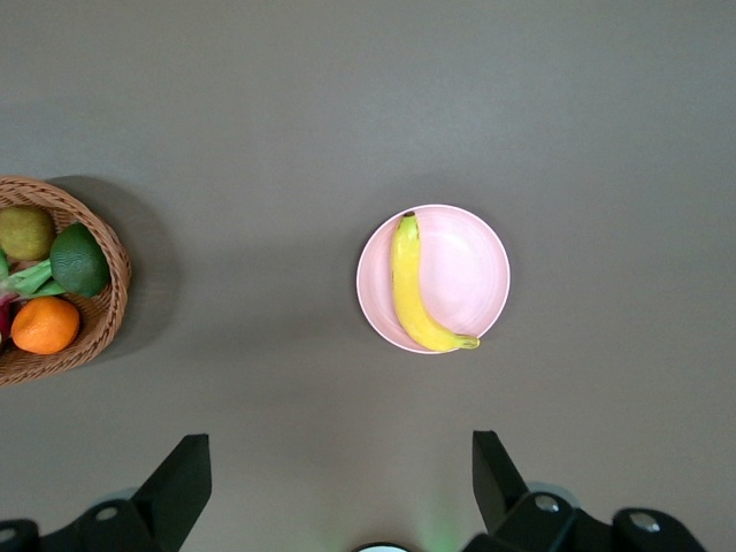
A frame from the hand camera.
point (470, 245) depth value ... 58.3cm
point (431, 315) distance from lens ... 60.3cm
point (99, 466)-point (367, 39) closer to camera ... point (367, 39)
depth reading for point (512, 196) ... 57.3cm
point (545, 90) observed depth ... 54.4cm
